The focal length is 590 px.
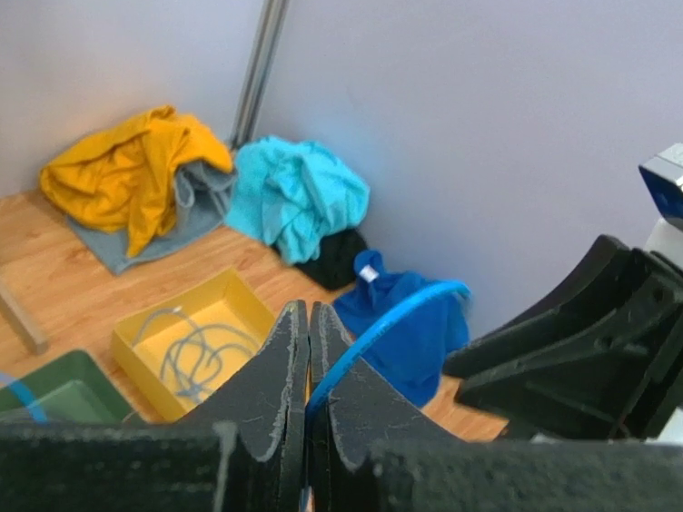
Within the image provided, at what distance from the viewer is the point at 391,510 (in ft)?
0.104

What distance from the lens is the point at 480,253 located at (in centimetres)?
88.6

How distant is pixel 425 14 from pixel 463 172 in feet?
0.738

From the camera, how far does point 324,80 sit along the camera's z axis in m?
0.964

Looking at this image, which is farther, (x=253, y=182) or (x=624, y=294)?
(x=253, y=182)

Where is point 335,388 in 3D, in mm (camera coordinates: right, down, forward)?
(-1, 20, 90)

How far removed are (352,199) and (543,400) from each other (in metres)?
0.643

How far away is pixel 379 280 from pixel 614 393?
0.602 metres

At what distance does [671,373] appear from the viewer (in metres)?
0.287

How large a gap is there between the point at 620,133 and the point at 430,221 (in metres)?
0.303

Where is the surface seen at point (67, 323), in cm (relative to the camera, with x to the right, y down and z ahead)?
(-33.8, 8.3, 71.1)

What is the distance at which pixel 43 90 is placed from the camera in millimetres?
756

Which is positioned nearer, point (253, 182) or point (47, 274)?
point (47, 274)

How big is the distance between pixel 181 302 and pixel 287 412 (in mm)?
687

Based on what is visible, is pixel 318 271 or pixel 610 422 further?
pixel 318 271

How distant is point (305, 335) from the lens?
117 mm

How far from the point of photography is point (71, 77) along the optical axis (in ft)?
2.542

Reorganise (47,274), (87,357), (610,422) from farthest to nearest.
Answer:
(47,274) → (87,357) → (610,422)

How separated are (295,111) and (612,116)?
0.525m

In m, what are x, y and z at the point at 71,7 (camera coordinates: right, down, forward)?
(-0.337, -0.310, 0.708)

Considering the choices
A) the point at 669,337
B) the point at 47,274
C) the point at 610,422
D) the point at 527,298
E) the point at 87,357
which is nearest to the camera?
the point at 669,337

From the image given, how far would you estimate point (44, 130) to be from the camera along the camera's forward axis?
797 millimetres

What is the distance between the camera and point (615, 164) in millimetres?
723
